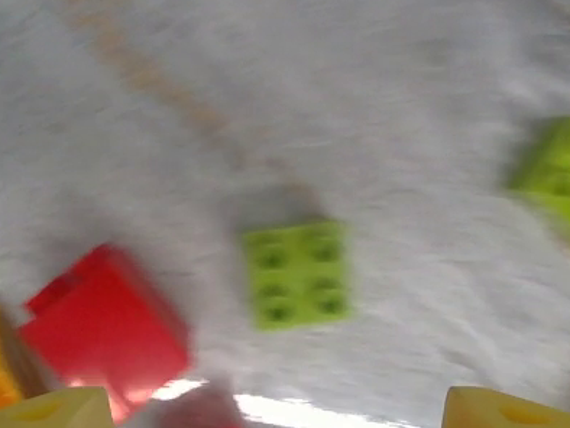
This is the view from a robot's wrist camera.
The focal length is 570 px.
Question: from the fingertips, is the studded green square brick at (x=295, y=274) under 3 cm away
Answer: nope

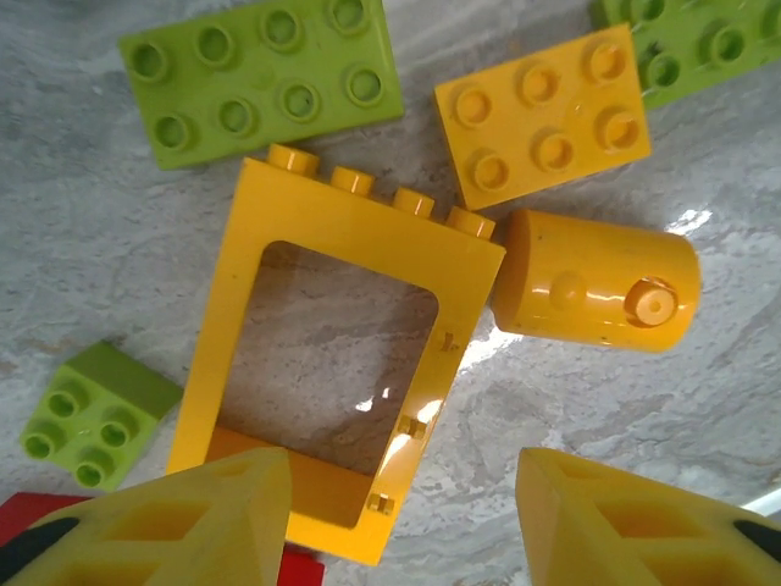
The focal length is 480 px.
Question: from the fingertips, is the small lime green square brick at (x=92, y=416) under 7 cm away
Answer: nope

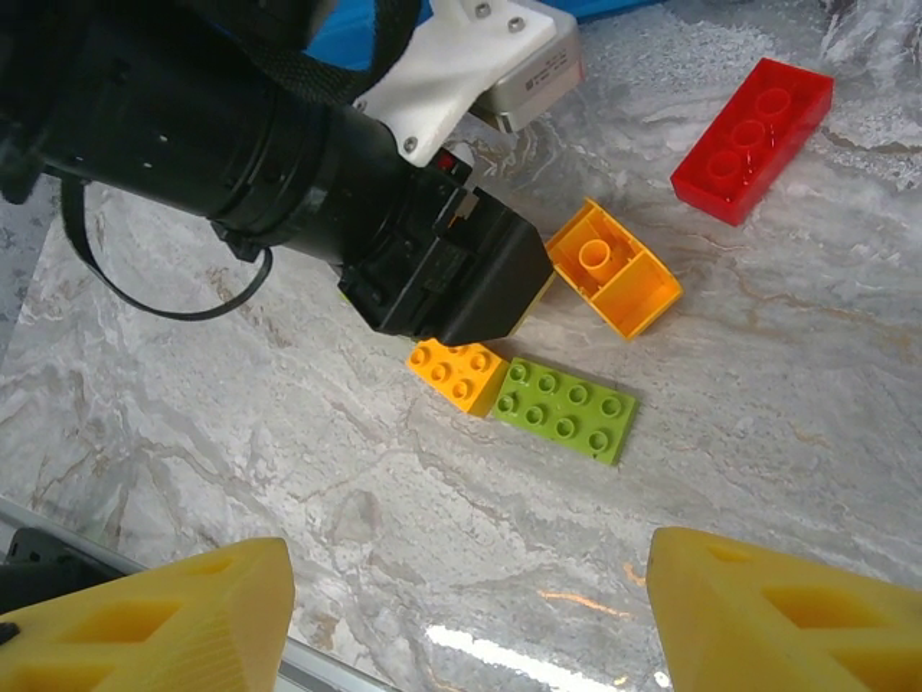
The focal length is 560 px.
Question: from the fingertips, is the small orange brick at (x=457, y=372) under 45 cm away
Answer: yep

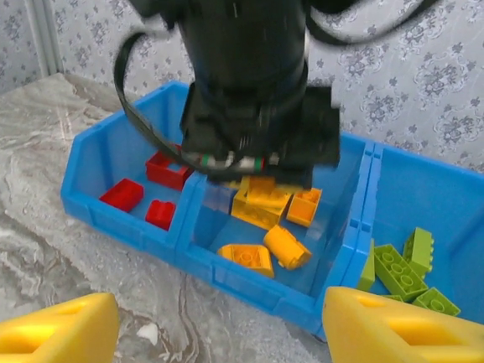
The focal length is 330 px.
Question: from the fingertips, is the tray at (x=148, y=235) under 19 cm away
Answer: nope

